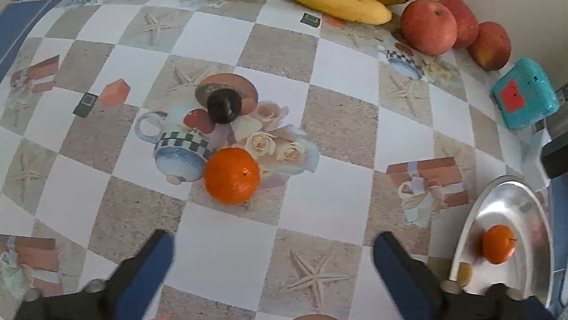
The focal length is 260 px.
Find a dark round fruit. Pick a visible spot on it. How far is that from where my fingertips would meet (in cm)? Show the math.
Where the fingertips would meet: pixel (269, 225), depth ≈ 13.1 cm
Dark round fruit: pixel (225, 102), depth ≈ 18.4 cm
Ahead = object depth - fingertip depth = 18.4 - 13.1 = 5.3 cm
Right of the fingertips ≈ -3.3 cm
Down from the fingertips ≈ -7.5 cm
Total distance = √(ahead² + right² + down²) = √(5.3² + (-3.3)² + (-7.5)²) = 9.8 cm
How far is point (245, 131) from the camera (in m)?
0.200
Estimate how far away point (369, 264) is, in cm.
17.4
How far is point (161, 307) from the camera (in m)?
0.146
